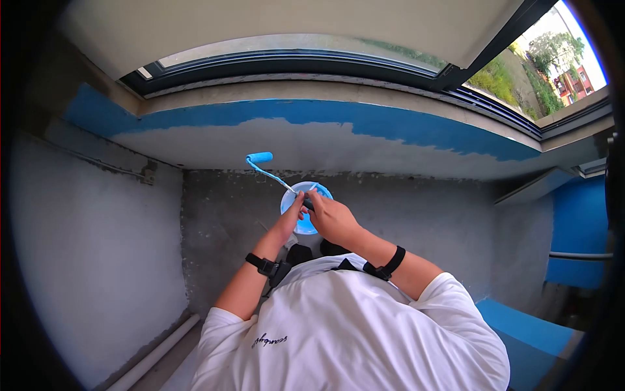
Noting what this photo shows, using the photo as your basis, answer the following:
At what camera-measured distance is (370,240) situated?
400 mm

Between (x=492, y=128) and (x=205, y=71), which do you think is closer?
(x=205, y=71)

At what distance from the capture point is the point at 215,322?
0.282 metres

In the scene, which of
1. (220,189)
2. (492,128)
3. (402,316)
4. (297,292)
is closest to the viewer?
(402,316)

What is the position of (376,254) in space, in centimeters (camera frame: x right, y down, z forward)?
(12.7, 14.2, 38.6)

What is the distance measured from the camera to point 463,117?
536 millimetres

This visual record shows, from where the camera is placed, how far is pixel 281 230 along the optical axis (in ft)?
1.442

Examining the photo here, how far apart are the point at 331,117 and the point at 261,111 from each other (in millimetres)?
222

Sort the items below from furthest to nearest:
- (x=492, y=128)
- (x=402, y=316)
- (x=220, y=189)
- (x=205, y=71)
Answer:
(x=220, y=189)
(x=492, y=128)
(x=205, y=71)
(x=402, y=316)

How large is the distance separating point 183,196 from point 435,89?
70.00 inches

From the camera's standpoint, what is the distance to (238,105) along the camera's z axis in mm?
515

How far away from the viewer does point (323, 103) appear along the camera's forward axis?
0.528m

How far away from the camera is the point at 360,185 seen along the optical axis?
150.3cm

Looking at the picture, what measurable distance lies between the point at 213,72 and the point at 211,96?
2.82 inches

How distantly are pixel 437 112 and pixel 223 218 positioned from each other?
1481 mm

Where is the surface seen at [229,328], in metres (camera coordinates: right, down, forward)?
(-0.159, 0.263, 0.276)

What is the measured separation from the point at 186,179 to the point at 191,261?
2.269ft

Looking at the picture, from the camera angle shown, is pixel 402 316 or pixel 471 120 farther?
pixel 471 120

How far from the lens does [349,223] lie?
0.427 metres

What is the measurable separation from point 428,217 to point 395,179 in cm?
42.6

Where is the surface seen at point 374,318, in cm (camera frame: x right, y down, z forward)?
(8.3, 18.6, 22.9)

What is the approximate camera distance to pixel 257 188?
1395mm

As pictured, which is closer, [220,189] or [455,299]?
[455,299]
